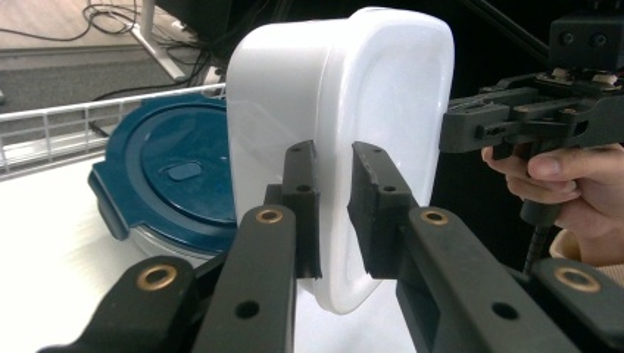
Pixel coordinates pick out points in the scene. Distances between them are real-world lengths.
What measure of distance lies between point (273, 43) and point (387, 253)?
105 mm

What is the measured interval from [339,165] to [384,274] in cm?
4.6

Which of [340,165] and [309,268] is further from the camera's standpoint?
[340,165]

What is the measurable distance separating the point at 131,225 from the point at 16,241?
0.101m

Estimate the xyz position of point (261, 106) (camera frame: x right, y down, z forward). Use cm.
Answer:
(-2.2, -3.1, 14.2)

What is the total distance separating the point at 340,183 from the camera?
122mm

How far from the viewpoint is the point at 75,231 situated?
8.77 inches

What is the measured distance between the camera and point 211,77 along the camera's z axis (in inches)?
72.01

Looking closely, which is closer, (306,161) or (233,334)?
(233,334)

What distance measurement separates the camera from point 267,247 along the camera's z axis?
0.065 m

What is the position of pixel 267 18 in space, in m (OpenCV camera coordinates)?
(-0.223, -0.812, 1.633)

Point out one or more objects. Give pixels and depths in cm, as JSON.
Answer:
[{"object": "dark blue lid", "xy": [177, 177], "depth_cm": 20.6}, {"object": "container", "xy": [346, 111], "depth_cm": 11.7}]

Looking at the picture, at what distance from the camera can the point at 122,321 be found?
5.0 centimetres

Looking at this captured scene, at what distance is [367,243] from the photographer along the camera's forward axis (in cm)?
8.9

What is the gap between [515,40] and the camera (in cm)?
99.8

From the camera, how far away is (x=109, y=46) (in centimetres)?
167.8

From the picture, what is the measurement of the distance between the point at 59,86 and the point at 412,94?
1662 millimetres

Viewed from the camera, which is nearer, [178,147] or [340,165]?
[340,165]
